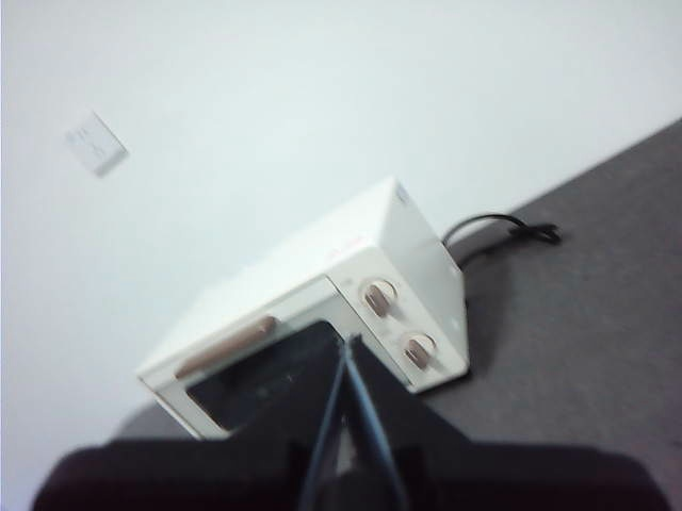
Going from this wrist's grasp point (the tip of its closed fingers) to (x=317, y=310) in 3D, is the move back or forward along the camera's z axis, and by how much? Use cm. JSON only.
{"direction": "forward", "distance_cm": 37.0}

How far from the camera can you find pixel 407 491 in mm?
65

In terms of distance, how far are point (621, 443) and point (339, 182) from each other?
1.958 feet

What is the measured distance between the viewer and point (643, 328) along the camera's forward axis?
45.5 centimetres

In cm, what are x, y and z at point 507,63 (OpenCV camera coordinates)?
(24.1, -29.2, 73.7)

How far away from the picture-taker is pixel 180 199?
35.31 inches

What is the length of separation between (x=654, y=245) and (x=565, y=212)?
18.9 cm

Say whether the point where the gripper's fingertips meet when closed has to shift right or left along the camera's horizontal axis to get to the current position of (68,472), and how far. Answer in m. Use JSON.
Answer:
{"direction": "left", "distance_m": 0.030}

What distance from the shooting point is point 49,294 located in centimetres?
101.7

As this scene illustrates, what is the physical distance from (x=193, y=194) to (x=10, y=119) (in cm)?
35.0

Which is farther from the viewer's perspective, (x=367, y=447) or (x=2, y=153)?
(x=2, y=153)

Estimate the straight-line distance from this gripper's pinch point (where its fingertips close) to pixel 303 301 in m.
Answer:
0.371

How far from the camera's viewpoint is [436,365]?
0.510 m

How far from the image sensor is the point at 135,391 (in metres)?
1.114

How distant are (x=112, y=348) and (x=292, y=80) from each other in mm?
711

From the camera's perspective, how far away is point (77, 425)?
117.6cm

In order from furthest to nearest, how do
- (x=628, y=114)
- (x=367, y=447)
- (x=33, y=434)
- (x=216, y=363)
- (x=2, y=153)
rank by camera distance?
1. (x=33, y=434)
2. (x=2, y=153)
3. (x=628, y=114)
4. (x=216, y=363)
5. (x=367, y=447)

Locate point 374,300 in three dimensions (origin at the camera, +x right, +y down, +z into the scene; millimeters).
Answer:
(25, 46, 475)

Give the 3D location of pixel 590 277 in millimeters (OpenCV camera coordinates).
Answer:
(280, 27, 561)

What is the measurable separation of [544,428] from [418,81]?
0.549m

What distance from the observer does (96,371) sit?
109.6 centimetres

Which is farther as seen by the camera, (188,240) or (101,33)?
(188,240)

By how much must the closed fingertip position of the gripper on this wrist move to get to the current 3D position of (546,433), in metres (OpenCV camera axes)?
(0.172, 0.132, 0.289)

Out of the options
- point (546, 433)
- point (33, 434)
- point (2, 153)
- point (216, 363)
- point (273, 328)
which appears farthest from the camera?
point (33, 434)

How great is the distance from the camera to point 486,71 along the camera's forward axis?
2.448 feet

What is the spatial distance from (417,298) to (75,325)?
34.53 inches

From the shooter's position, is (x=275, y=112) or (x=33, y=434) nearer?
(x=275, y=112)
